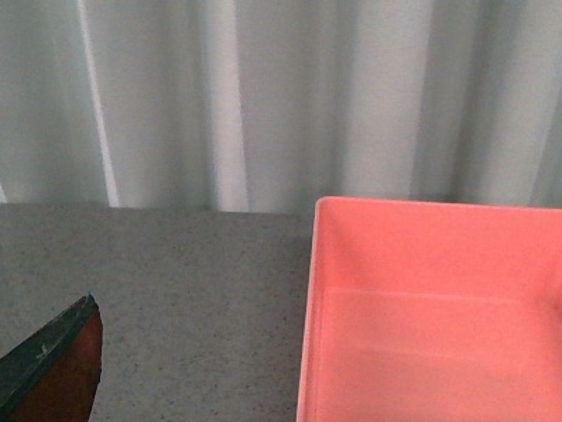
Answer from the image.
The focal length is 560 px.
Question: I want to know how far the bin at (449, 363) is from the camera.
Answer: ~48.4 cm

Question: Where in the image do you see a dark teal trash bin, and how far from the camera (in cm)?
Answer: not in this picture

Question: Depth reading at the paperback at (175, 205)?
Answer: paperback not found

